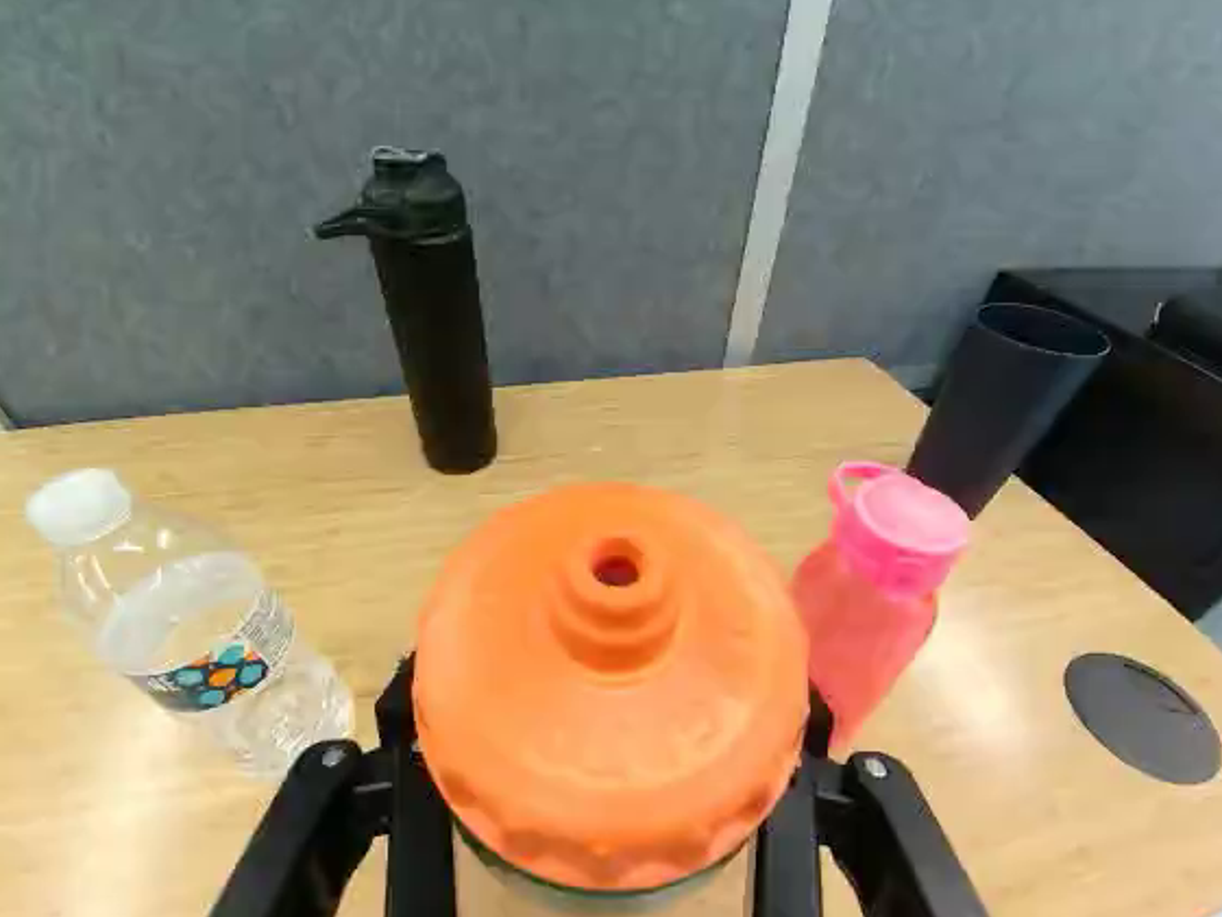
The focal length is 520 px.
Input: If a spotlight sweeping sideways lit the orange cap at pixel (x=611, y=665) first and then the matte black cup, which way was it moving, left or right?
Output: right
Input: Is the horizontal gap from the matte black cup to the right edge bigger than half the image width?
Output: no
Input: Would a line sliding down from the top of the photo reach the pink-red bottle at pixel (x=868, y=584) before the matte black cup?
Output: no
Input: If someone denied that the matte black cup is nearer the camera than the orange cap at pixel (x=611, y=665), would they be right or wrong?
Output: right
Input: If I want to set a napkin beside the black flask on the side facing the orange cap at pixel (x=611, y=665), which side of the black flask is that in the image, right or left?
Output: right
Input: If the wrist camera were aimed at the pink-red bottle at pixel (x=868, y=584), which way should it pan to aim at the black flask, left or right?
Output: left
